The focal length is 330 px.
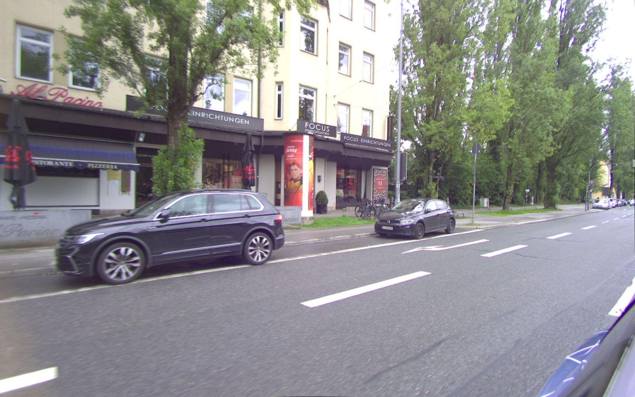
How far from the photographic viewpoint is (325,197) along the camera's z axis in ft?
68.8

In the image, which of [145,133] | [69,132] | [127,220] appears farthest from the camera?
[145,133]

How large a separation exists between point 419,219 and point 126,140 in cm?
1389

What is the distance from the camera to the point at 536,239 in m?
11.4

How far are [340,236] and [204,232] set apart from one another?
6206 mm

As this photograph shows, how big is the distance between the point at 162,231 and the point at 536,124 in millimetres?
30012

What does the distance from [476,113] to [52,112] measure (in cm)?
1911

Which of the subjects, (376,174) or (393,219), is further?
(376,174)

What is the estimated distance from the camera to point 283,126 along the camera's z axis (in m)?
20.1

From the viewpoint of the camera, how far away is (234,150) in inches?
757

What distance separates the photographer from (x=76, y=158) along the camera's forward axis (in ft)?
42.4

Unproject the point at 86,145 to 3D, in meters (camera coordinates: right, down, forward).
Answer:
(-9.85, -2.05, 14.25)

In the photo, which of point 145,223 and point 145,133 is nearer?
point 145,223

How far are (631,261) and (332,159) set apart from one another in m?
17.7

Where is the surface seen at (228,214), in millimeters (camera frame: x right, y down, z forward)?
(-1797, 398, 6913)

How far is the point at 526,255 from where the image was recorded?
826cm

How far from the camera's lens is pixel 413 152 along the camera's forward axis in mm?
36945

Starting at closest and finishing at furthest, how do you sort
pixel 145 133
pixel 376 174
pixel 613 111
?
pixel 145 133 < pixel 376 174 < pixel 613 111

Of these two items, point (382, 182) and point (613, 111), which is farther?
point (613, 111)

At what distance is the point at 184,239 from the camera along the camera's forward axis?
6370 millimetres

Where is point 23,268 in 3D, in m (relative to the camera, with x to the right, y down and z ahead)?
(-5.56, 1.37, 6.31)

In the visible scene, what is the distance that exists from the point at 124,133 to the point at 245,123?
6029 mm

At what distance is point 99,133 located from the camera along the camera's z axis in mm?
15093
